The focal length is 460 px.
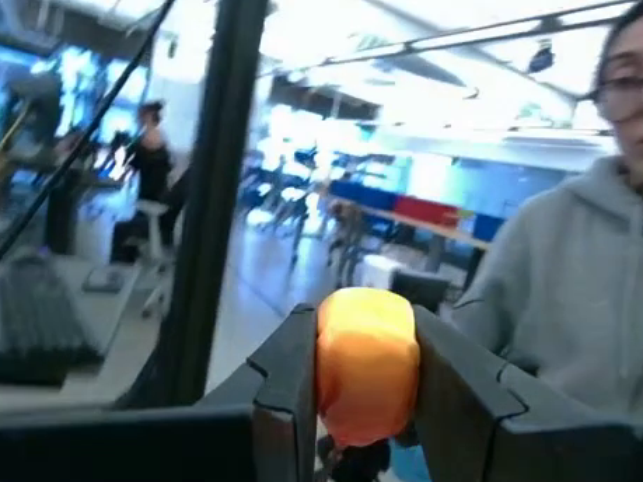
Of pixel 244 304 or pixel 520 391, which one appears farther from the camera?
pixel 244 304

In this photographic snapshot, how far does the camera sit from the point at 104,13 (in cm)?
427.2

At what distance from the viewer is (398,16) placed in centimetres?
482.4

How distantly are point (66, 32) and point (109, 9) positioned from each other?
46.3cm

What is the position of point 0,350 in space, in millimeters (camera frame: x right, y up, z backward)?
(-468, -161, -653)

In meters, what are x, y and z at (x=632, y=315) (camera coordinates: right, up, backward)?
(0.375, -0.090, -0.542)

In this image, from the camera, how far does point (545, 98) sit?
4909 millimetres

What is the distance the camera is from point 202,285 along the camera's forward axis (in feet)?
1.241

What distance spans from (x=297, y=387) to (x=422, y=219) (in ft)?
12.418

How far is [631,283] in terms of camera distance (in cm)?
54.9

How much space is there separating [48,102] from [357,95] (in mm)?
3466

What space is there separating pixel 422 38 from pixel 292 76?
5.017 ft

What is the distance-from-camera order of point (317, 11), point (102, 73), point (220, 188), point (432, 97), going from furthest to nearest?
point (432, 97), point (317, 11), point (102, 73), point (220, 188)

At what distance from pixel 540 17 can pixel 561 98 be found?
106.2 cm

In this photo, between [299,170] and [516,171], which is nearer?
[516,171]

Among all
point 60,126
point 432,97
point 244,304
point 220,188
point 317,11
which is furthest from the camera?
point 432,97

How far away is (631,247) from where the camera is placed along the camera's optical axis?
56.0 cm

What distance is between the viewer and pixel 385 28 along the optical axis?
193.78 inches

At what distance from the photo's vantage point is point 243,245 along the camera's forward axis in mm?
5091

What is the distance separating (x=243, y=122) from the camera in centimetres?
36.5

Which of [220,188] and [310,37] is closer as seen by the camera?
[220,188]

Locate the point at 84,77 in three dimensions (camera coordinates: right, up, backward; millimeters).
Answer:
(-2167, 1493, -4116)

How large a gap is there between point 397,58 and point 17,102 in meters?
3.937
